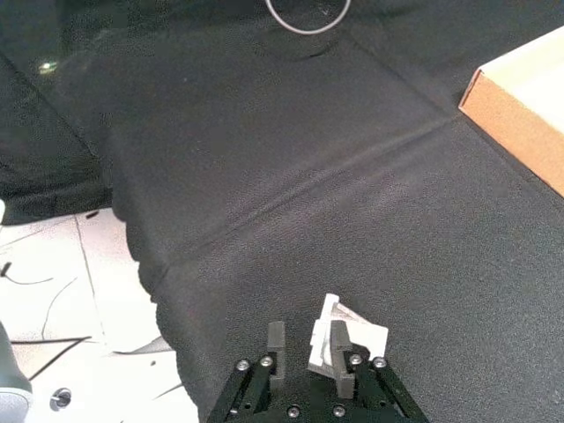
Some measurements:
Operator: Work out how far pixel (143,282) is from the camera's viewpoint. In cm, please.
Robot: I'd estimate 23.7 cm.
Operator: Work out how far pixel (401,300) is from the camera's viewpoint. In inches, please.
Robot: Around 8.5 in.
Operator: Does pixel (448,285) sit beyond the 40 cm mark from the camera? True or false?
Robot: false
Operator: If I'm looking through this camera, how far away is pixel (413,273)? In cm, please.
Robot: 22.5 cm, roughly.
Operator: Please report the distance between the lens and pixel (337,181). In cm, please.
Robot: I'd say 26.1 cm.
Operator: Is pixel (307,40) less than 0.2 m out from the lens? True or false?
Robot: false
